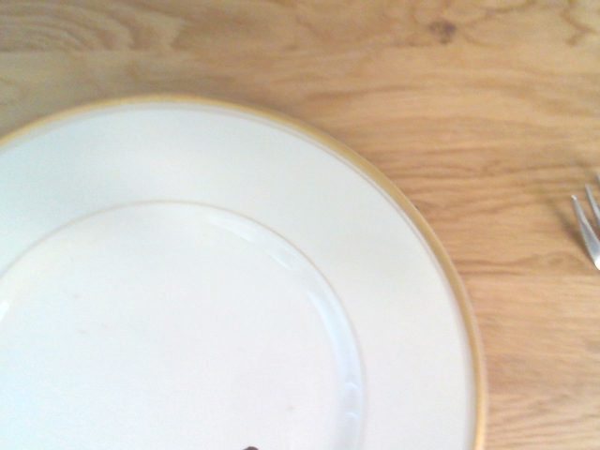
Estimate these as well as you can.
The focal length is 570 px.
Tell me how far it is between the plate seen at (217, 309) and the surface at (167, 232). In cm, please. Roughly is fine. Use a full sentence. A string stretched from the plate seen at (217, 309) to the surface at (167, 232) would measure 4 cm.
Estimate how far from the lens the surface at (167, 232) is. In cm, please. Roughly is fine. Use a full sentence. Seen from the camera, the surface at (167, 232) lies at a depth of 24 cm.
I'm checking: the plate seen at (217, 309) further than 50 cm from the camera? nope
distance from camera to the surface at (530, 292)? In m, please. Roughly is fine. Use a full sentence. The surface at (530, 292) is at a depth of 0.24 m.
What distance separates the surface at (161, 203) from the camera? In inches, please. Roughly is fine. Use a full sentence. The camera sees the surface at (161, 203) at a depth of 9 in.
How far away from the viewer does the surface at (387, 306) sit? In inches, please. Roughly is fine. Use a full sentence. The camera is separated from the surface at (387, 306) by 9 in.
